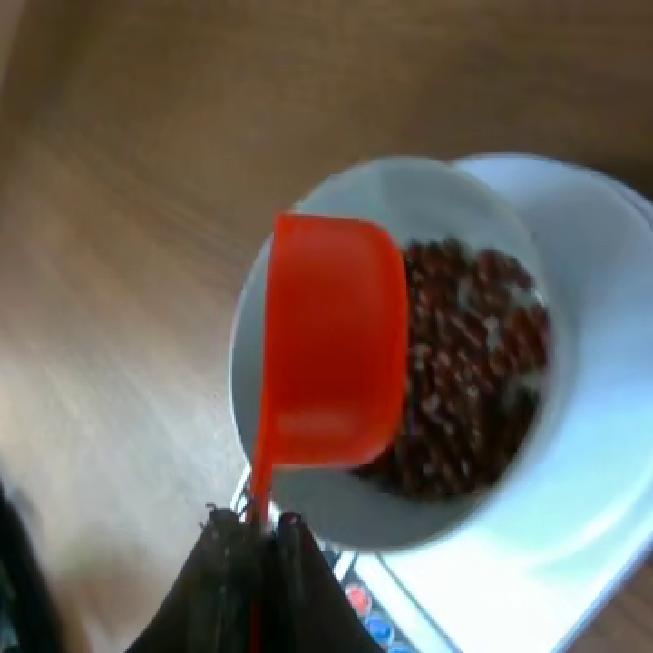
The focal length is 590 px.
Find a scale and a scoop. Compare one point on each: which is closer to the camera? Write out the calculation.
Scale: pixel (503, 588), depth: about 19.7 cm
Scoop: pixel (334, 314), depth: about 11.6 cm
Comparison: 11.6 < 19.7
Answer: scoop
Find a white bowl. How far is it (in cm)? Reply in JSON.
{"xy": [407, 193], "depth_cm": 19.2}
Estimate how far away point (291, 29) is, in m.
0.365
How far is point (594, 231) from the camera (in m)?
0.176
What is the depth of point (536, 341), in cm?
17.7
